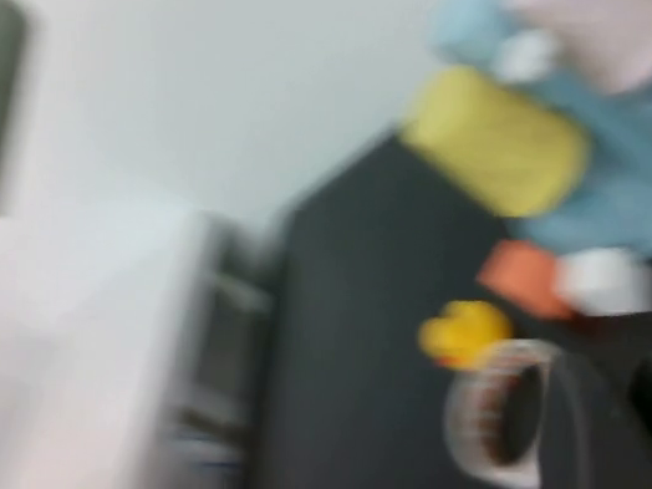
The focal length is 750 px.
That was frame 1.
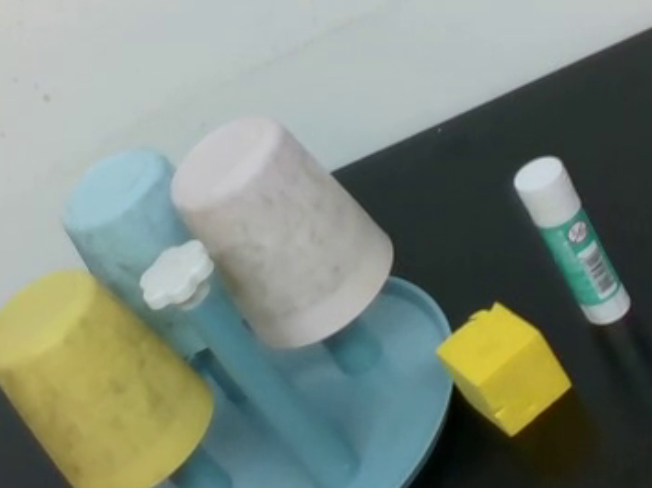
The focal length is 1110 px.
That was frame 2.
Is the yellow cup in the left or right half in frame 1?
right
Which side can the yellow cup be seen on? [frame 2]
left
